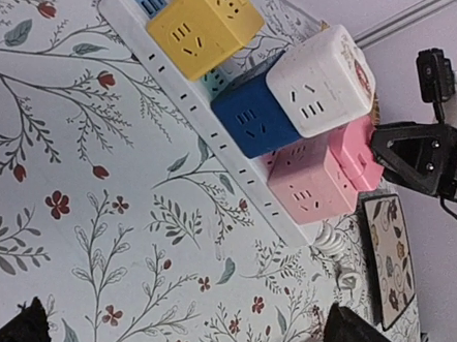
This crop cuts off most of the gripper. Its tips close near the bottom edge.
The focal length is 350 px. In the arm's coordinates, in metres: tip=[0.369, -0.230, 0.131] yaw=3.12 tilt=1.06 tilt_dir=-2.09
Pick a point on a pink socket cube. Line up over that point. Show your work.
Pink socket cube: at (307, 180)
Where the gripper would land: (47, 309)
Gap right in the image ≈ 0.187 m
Gap up in the image ≈ 0.107 m
Image right, in the arm's axes = (cos(yaw), sin(yaw)) = (cos(3.12), sin(3.12)) = (-1.000, 0.022)
Image up, in the arm's axes = (-sin(yaw), cos(yaw)) = (-0.022, -1.000)
Move = gap right × image right + gap up × image up = 0.187 × (-1.000, 0.022) + 0.107 × (-0.022, -1.000) = (-0.189, -0.103) m
Target = tip + move = (0.369, -0.230) + (-0.189, -0.103) = (0.180, -0.333) m
Distance to move = √((-0.189)² + (-0.103)²) = 0.215 m
Lined up before moving (within 0.02 m)? 0.215 ≥ 0.02, so no
